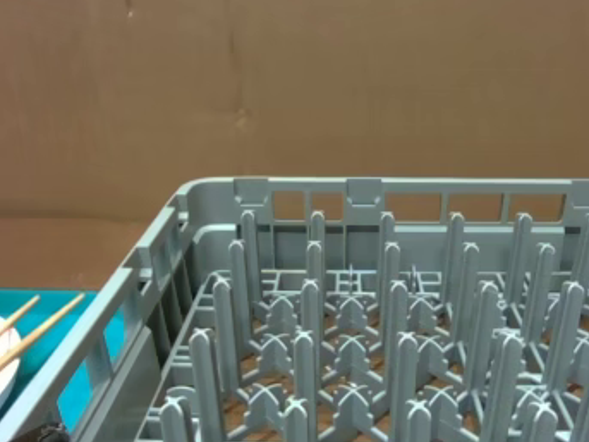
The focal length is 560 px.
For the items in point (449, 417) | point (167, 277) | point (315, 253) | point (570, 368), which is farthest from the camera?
point (315, 253)

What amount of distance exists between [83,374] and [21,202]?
0.351m

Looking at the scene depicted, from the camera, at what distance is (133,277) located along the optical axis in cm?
33.4

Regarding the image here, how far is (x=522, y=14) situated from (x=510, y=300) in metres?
0.278

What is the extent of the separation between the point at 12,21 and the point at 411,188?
440mm

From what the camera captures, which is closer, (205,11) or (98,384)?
(98,384)

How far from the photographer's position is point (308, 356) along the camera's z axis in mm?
314

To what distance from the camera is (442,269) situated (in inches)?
18.58

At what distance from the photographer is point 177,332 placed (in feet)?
1.353

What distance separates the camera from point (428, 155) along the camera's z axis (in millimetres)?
588

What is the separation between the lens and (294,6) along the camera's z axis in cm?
55.1

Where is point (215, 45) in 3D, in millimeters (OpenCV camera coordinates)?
(-77, -175, 575)

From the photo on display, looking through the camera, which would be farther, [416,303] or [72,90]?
[72,90]

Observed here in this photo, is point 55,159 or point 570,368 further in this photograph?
point 55,159

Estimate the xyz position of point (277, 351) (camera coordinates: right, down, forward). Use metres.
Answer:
(-0.011, 0.088, 0.372)

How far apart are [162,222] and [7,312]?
174 mm

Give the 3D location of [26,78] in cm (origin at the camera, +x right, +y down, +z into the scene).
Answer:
(-28.0, -14.9, 61.7)

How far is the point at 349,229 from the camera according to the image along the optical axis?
47.8 cm

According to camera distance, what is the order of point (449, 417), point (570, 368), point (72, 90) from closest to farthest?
1. point (449, 417)
2. point (570, 368)
3. point (72, 90)

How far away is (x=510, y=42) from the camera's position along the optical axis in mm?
535

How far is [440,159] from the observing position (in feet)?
1.929

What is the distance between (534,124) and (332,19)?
0.758ft

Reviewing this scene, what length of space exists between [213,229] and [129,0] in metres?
0.258
